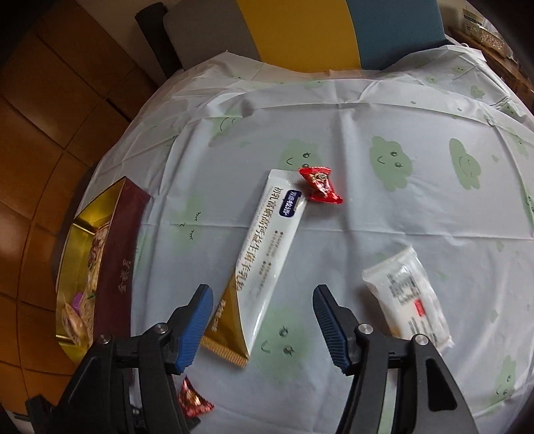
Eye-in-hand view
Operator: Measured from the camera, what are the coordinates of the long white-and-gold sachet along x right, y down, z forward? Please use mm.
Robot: (1, 16, 163)
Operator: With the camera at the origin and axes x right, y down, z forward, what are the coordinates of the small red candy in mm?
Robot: (46, -40, 162)
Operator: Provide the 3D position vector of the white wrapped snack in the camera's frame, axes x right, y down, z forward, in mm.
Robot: (99, 42, 110)
